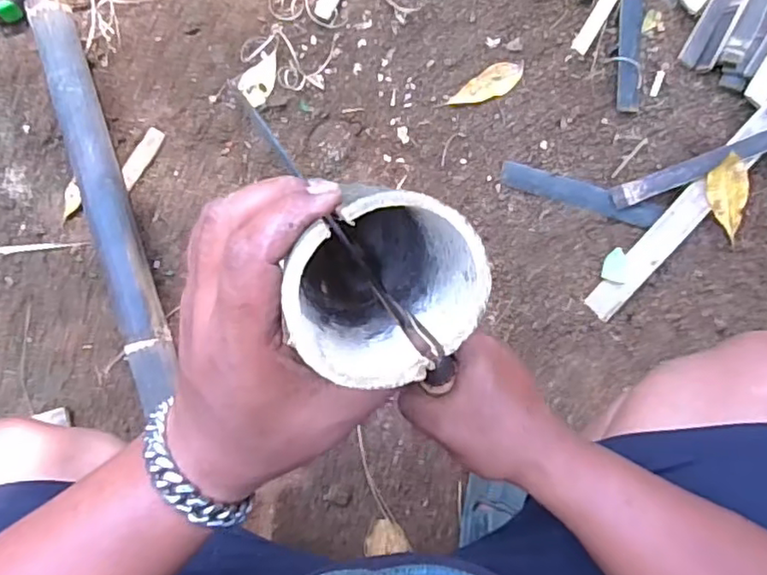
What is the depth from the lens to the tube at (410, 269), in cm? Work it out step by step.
Edges: (280, 290), (491, 289)
Physical size across the view ≈ 11.0 cm
Size in pixels = √((491 − 280)² + (290 − 289)²) = 211 px
Focal length ≈ 610 px
Depth = focal length × physical size / size in pixels = 610 × 11.0 / 211 = 31.8 cm
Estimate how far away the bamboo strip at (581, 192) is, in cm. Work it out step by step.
Edges: (500, 171), (657, 219)
Physical size across the view ≈ 21.0 cm
Size in pixels = √((657 − 500)² + (219 − 171)²) = 164 px
Depth = focal length × physical size / size in pixels = 610 × 21.0 / 164 = 78.1 cm
